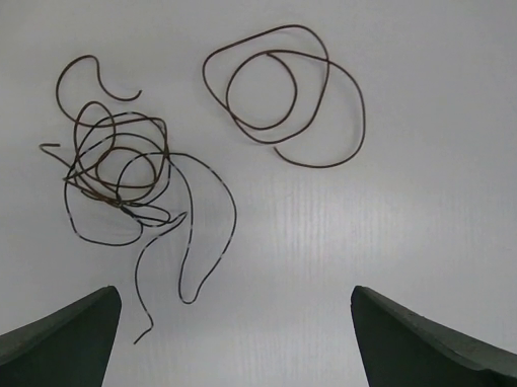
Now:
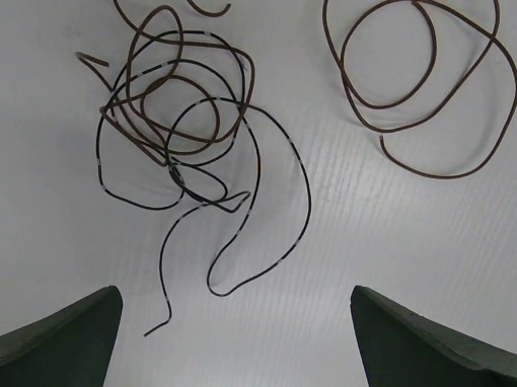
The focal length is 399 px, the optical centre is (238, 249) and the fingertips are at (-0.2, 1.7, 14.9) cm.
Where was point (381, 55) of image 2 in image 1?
[257, 93]
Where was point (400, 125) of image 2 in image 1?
[288, 135]
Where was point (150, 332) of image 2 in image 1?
[138, 340]
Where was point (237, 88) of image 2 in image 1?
[161, 144]
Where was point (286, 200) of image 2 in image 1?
[220, 213]
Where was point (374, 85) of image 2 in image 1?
[259, 115]
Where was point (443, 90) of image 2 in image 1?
[311, 104]
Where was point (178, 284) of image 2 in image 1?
[156, 302]
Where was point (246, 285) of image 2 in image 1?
[204, 284]
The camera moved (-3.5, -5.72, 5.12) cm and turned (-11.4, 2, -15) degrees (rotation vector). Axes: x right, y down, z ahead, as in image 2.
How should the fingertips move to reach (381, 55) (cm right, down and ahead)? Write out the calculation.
Same point in image 1: (257, 93)
Lens distortion: small
With the camera's turn undone = (257, 93) rotated by (11.4, -2, 15) degrees = (299, 4)
Disparity in x = 299 - 381 = -82 px
Pixels from centre = 299 - 238 = 61 px
Depth = (focal length × move right - pixels from centre × move ahead) / disparity = (399 × (-3.5) - 61 × 5.12) / (-82) = (-1396.5 - 312.32) / (-82) = -1708.82 / (-82) = 20.8 cm
Right of the camera ≈ 7.6 cm
Down from the camera ≈ -10.3 cm
Offset = (right, down, depth) - fingertips = (7.6, -10.3, 20.8) - (-0.2, 1.7, 14.9) = (7.8, -12.0, 5.9) cm
If I closed now, would that point be between the fingertips? no
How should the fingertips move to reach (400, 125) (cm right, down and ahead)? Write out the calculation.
Same point in image 1: (288, 135)
Lens distortion: small
With the camera's turn undone = (288, 135) rotated by (11.4, -2, 15) degrees = (318, 61)
Disparity in x = 318 - 400 = -82 px
Pixels from centre = 318 - 238 = 80 px
Depth = (focal length × move right - pixels from centre × move ahead) / disparity = (399 × (-3.5) - 80 × 5.12) / (-82) = (-1396.5 - 409.6) / (-82) = -1806.1 / (-82) = 22.0 cm
Right of the camera ≈ 9.1 cm
Down from the camera ≈ -7.0 cm
Offset = (right, down, depth) - fingertips = (9.1, -7.0, 22.0) - (-0.2, 1.7, 14.9) = (9.3, -8.7, 7.1) cm
If I closed now, would that point be between the fingertips? no
